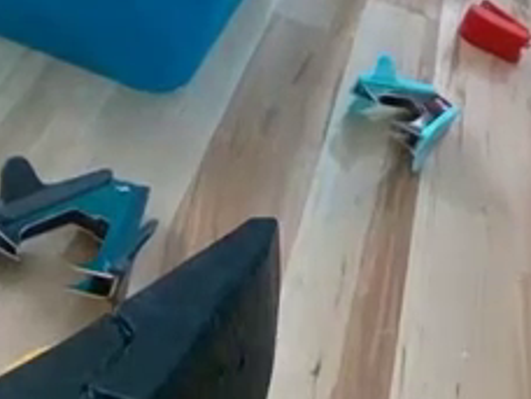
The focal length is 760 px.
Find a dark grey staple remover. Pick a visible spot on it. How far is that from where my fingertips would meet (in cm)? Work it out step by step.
Where the fingertips would meet: at (433, 269), depth: about 11.0 cm
Dark grey staple remover: at (68, 213), depth: about 23.7 cm
Forward = object depth - fingertip depth = 23.7 - 11.0 = 12.7 cm
Right of the fingertips: about -10.3 cm
Down from the fingertips: about 0.5 cm
Straight-line distance = sqrt(forward^2 + right^2 + down^2) = sqrt(12.7^2 + (-10.3)^2 + 0.5^2) = 16.4 cm
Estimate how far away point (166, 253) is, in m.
0.26
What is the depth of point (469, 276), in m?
0.30
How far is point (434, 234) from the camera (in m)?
0.31
